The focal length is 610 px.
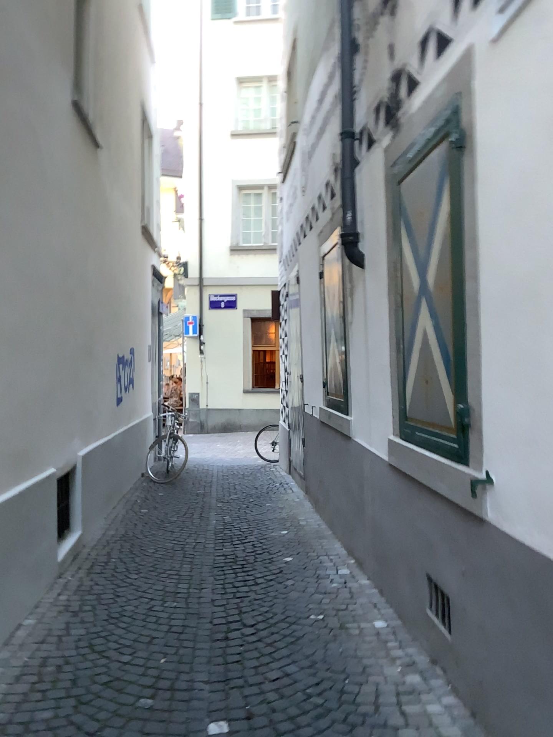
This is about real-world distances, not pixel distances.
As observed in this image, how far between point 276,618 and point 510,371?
83.1 inches

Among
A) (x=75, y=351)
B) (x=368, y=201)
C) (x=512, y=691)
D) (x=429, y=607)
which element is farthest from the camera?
(x=75, y=351)

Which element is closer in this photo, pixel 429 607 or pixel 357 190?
pixel 429 607

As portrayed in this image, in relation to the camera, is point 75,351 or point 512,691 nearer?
point 512,691

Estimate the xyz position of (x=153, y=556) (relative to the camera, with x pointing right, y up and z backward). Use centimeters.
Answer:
(-92, -147, -461)

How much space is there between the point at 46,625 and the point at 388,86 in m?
3.50

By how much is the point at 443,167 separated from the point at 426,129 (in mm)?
320

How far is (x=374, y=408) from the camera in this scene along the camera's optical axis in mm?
3973

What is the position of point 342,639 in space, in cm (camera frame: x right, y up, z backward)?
(35, -144, -317)

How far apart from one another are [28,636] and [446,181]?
300 centimetres

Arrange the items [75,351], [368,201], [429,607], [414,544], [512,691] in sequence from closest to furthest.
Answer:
[512,691]
[429,607]
[414,544]
[368,201]
[75,351]

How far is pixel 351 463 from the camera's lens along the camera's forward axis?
4562 millimetres

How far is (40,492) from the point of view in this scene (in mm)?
3570

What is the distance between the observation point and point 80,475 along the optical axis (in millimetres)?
4566

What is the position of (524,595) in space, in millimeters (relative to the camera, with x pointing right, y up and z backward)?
(807, -764, -1986)

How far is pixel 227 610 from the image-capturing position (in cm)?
359

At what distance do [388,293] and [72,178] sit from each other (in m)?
2.59

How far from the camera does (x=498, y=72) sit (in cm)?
214

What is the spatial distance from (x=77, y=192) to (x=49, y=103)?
81 centimetres

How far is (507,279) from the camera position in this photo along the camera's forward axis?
2.10 meters

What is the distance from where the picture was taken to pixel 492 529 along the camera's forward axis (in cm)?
222

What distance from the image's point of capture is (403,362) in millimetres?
3328

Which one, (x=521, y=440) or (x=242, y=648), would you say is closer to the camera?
(x=521, y=440)
